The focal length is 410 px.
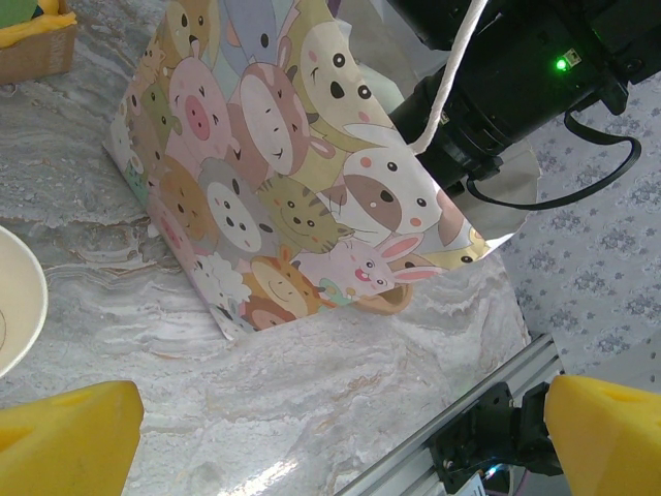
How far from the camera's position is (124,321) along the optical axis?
0.325m

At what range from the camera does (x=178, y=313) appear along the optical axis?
1.161 ft

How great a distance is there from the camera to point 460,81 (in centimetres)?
20.0

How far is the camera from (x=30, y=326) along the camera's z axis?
19.9cm

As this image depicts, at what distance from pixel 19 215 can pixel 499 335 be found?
644mm

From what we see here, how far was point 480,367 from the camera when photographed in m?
0.606

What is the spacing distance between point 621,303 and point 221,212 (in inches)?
27.85

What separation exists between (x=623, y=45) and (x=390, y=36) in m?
0.161

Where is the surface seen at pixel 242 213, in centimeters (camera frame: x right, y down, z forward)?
(-5.7, -2.1, 24.6)

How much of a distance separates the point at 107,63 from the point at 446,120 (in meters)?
0.339

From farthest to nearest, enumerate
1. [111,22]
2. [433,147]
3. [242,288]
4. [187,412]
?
1. [111,22]
2. [187,412]
3. [242,288]
4. [433,147]

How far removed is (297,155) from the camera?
194 millimetres

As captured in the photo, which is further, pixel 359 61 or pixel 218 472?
pixel 218 472

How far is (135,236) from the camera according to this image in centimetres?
35.0

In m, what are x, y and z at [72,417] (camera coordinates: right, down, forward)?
(-0.047, 0.030, 0.072)

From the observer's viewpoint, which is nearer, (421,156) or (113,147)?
(421,156)

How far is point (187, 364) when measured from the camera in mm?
347

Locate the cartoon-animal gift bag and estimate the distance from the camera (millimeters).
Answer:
[301, 186], 203 millimeters
